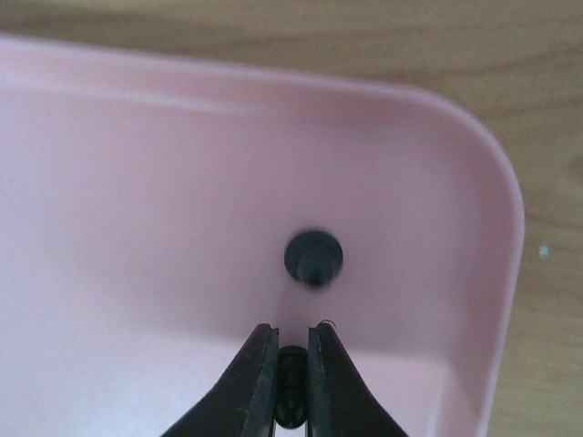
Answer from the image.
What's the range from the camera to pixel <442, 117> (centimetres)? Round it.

About 9 cm

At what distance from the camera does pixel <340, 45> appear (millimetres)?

About 97 mm

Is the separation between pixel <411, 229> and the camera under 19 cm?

Yep

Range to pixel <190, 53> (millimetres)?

About 97 mm

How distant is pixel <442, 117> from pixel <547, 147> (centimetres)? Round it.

About 3 cm

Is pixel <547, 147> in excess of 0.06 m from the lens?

Yep

